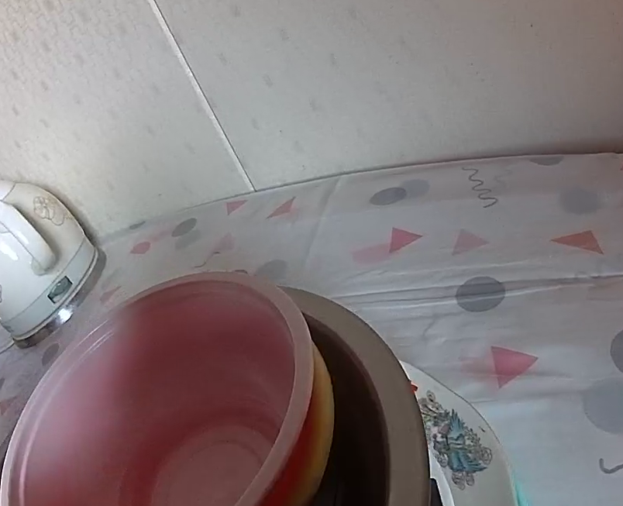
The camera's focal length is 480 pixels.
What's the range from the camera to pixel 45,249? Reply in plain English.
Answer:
The camera is 41.8 cm from pixel 45,249.
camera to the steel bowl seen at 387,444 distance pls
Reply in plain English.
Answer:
Approximately 10.1 cm.
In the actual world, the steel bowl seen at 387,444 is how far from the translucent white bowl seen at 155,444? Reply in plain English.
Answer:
I get 10.5 cm.
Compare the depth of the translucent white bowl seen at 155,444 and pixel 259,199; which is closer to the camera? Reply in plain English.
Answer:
Should be the translucent white bowl seen at 155,444.
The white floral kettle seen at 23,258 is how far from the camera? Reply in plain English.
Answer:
That's 44.2 cm.
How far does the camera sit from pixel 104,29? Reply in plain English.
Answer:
41.5 cm.
